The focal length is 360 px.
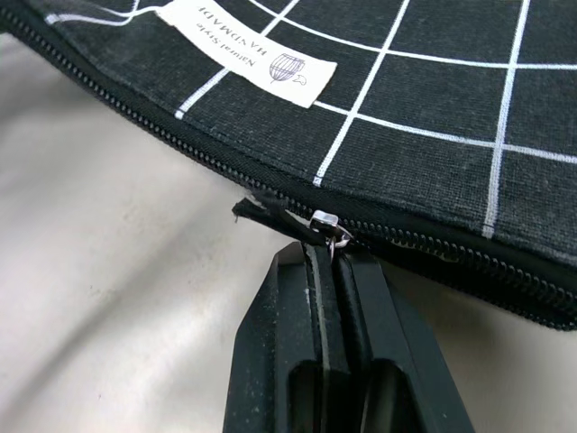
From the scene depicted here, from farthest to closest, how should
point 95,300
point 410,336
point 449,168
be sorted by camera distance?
point 95,300 > point 449,168 > point 410,336

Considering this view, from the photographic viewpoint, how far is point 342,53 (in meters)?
0.115

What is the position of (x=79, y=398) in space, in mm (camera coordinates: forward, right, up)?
(108, -63, -56)

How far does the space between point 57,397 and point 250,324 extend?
3.39 inches

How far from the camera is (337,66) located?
0.367ft

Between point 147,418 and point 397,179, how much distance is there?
0.314 feet

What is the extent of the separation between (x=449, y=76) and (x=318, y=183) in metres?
0.057

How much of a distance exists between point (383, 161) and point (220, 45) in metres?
0.065

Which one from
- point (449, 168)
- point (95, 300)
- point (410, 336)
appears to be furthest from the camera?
point (95, 300)

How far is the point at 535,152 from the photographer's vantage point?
0.287ft

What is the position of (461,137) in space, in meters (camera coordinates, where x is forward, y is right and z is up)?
(0.095, 0.047, 0.021)

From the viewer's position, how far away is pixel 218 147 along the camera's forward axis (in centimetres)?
10.3

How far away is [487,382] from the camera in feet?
0.283

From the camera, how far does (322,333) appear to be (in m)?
0.062

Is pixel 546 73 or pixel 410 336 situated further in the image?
pixel 546 73

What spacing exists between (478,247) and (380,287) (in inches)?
1.05

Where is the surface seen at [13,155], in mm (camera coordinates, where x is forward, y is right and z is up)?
(165, -127, 28)

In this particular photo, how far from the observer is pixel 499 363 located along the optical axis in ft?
0.284

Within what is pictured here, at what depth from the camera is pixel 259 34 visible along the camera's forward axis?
11.9cm

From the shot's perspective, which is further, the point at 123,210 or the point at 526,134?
the point at 123,210

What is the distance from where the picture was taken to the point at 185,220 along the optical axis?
129 mm

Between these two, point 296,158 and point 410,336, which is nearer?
point 410,336

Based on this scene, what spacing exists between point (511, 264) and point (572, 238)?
1.3 centimetres
